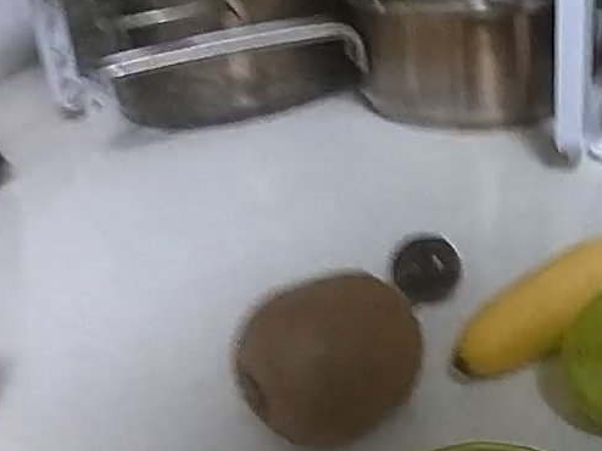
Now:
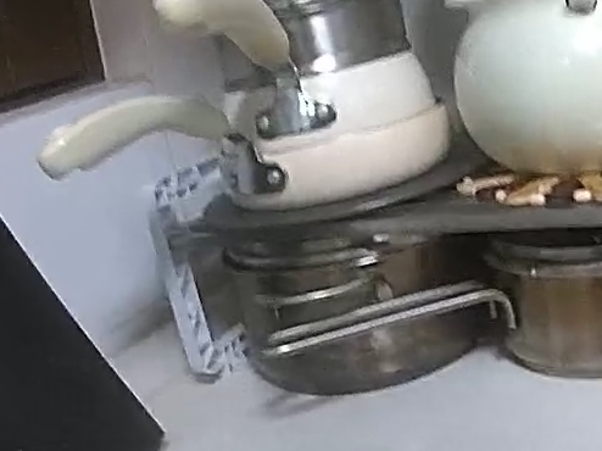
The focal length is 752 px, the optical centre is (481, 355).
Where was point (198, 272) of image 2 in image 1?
[69, 8]
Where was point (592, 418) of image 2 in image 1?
[425, 168]
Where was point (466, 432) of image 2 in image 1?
[289, 169]
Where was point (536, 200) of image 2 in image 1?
out of view
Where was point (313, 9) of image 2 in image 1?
out of view
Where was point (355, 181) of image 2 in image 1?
out of view
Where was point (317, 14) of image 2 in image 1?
out of view
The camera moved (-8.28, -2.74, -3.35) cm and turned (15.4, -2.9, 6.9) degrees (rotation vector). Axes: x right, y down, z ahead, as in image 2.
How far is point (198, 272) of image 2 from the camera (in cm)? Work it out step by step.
Match in image 1: (69, 8)
Lens distortion: too large to triangulate
Depth by eye ~ 54.0 cm
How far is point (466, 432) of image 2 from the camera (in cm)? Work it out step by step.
Match in image 1: (289, 169)
Lens distortion: too large to triangulate
Depth by eye ~ 45.5 cm
